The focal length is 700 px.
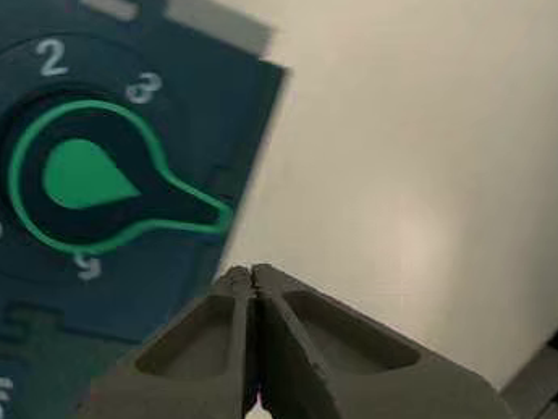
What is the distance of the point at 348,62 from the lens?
0.34 metres

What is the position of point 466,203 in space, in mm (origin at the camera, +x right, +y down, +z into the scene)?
(104, -4, 409)

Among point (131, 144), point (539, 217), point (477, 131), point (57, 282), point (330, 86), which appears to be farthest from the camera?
point (539, 217)

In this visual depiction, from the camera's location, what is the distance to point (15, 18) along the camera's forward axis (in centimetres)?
18.0

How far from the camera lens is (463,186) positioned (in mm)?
404

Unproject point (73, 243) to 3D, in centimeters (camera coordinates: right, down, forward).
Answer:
(-5.5, 0.9, 18.4)

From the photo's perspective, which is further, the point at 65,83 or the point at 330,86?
the point at 330,86

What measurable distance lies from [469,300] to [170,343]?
14.09 inches

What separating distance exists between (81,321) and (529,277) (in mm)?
322

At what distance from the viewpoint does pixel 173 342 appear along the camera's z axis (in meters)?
0.10

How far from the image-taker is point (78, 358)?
0.22m

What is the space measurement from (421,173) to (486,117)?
0.05 metres

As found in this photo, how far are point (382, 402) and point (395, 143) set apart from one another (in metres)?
0.29

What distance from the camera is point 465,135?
1.294ft

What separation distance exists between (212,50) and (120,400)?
149 mm

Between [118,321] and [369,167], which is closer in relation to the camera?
[118,321]

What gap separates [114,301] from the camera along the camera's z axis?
0.22m

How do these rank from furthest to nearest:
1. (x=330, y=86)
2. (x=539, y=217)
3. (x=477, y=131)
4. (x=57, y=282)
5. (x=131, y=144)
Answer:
(x=539, y=217), (x=477, y=131), (x=330, y=86), (x=57, y=282), (x=131, y=144)

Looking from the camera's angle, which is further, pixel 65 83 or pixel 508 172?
pixel 508 172

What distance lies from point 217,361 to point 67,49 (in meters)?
0.12

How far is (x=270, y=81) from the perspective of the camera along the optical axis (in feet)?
0.74

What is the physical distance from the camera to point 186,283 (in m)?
0.23

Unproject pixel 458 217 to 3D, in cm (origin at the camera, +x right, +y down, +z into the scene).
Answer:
(10.0, 0.4, 40.8)
